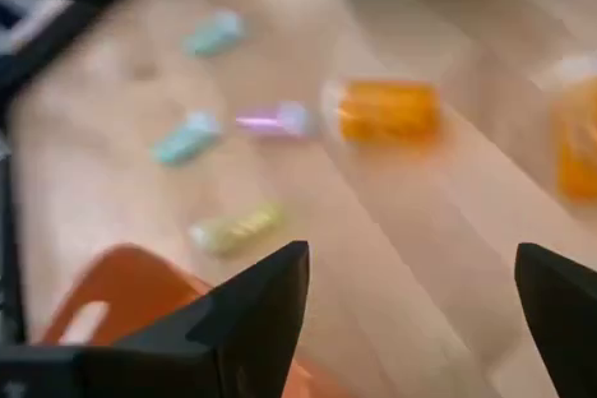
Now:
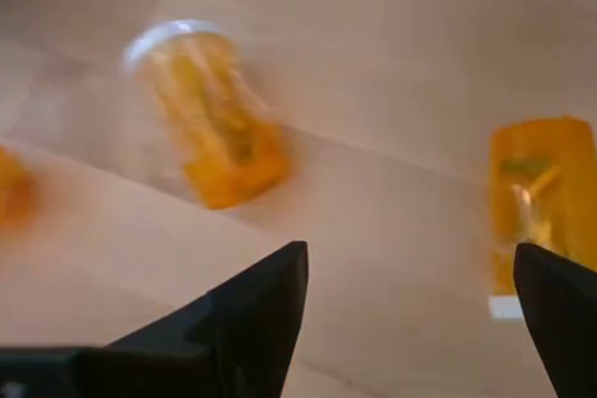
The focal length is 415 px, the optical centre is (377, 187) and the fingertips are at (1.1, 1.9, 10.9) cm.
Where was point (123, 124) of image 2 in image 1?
[508, 108]
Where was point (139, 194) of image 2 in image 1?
[502, 161]
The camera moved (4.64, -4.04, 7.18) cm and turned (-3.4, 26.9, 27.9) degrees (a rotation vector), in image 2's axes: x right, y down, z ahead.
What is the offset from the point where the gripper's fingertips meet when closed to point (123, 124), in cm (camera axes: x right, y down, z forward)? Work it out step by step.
Match in image 1: (508, 108)
Lens distortion: small
Corrected for the turn = (508, 108) rotated by (3.4, -26.9, -27.9) degrees = (258, 79)
Parallax in x = 258 - 123 = 135 px
Pixels from centre = 258 - 377 = -119 px
Depth = (focal length * move right - pixels from centre * move ahead) / parallax = (415 * 4.64 - (-119) * 7.18) / 135 = (1925.6 - (-854.42)) / 135 = 2780.02 / 135 = 20.6 cm
Right of the camera: about -12.8 cm
Down from the camera: about -3.1 cm
From the fingertips = (right, down, depth) - fingertips = (-12.8, -3.1, 20.6) - (1.1, 1.9, 10.9) = (-13.9, -5.0, 9.7) cm
Is that point where the fingertips would close? no
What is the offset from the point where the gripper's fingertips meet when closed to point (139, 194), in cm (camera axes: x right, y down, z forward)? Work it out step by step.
Match in image 1: (502, 161)
Lens distortion: small
Corrected for the turn = (502, 161) rotated by (3.4, -26.9, -27.9) degrees = (278, 129)
Parallax in x = 278 - 139 = 139 px
Pixels from centre = 278 - 377 = -99 px
Depth = (focal length * move right - pixels from centre * move ahead) / parallax = (415 * 4.64 - (-99) * 7.18) / 139 = (1925.6 - (-710.82)) / 139 = 2636.42 / 139 = 19.0 cm
Right of the camera = (x - centre x) * depth / focal length = (139 - 377) * 19.0 / 415 = -10.9 cm
Down from the camera = (y - centre y) * depth / focal length = (194 - 187) * 19.0 / 415 = 0.3 cm
From the fingertips = (right, down, depth) - fingertips = (-10.9, 0.3, 19.0) - (1.1, 1.9, 10.9) = (-12.0, -1.6, 8.1) cm
Is that point where the fingertips would close? no
